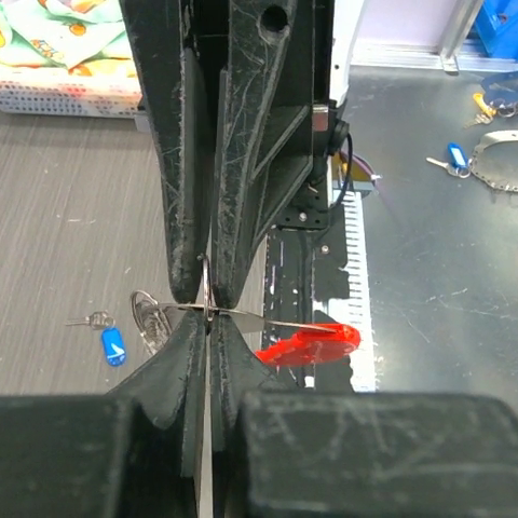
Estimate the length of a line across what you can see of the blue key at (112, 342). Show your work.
Physical span ≈ 4.3 cm
Opposite edges: (109, 329), (117, 364)
Span in the image = sqrt((117 - 109)^2 + (364 - 329)^2) = 36 px
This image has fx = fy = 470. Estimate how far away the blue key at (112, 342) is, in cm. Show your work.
Depth = focal length * physical span / span in the image = 470 * 4.3 / 36 = 56.1 cm
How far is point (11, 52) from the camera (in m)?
0.694
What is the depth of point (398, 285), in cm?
58.1
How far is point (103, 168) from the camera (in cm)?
69.1
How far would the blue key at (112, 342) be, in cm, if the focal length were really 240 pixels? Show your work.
Depth = focal length * physical span / span in the image = 240 * 4.3 / 36 = 28.7 cm
